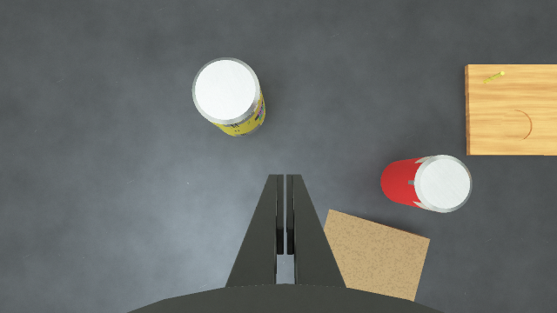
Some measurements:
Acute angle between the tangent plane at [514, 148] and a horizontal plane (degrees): 0°
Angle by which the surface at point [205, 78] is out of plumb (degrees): 90°
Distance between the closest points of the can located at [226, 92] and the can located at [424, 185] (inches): 6.4 inches
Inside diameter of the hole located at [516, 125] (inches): 1.5 inches
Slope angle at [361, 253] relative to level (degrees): 17°
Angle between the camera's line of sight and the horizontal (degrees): 87°
